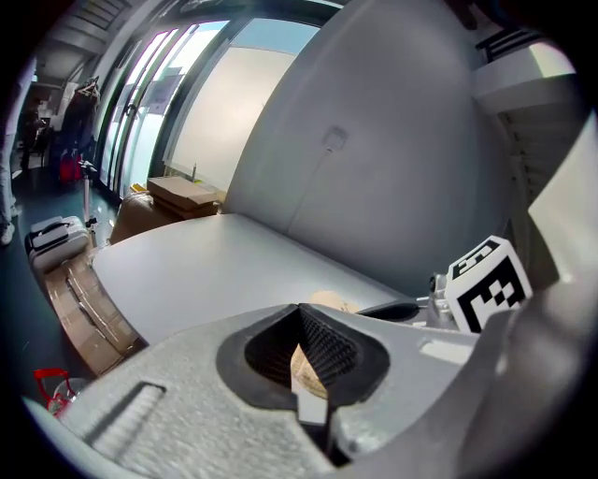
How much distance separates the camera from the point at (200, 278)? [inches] 9.3 in from the camera.
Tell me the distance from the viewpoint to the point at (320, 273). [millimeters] Depth: 488 mm.
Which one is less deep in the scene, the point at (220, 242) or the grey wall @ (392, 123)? the point at (220, 242)
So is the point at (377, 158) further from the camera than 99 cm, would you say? Nope
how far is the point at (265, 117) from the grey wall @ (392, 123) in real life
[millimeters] About 631 mm, straight-line.
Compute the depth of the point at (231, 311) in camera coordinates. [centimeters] I'd estimate 20.8 cm.
